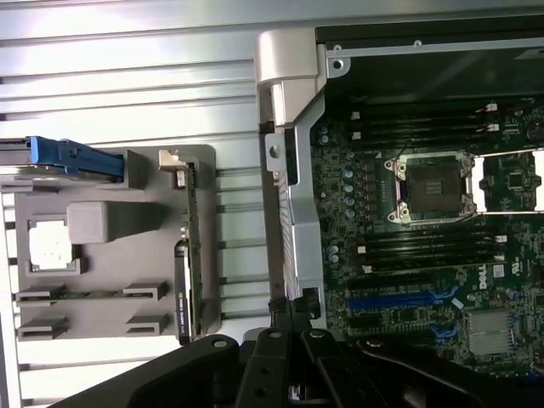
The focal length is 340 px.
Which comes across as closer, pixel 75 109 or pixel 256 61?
pixel 256 61

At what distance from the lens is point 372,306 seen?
0.353 meters

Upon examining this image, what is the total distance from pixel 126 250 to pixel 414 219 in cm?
31.1

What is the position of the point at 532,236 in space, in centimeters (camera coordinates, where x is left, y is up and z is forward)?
(-28.3, -3.1, 35.8)

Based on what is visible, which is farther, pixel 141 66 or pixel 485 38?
pixel 141 66

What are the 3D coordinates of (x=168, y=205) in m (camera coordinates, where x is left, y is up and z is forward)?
(0.112, 0.003, 0.365)

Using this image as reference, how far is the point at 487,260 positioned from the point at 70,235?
384 mm

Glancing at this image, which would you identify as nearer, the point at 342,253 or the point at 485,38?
the point at 485,38

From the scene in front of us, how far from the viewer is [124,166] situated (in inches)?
12.75

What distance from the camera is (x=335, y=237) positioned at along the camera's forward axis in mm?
353

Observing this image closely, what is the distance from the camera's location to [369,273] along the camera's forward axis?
0.353m

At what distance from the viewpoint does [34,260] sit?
1.135 ft

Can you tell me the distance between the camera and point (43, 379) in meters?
0.373

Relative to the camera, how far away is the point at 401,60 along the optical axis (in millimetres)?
216

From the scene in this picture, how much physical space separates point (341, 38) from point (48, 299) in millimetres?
361

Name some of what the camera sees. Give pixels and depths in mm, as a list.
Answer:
- gray holder [101,183]: 317 mm
- computer case [293,171]: 218 mm

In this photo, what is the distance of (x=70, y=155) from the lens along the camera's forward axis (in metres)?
0.231

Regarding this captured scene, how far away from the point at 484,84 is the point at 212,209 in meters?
0.292
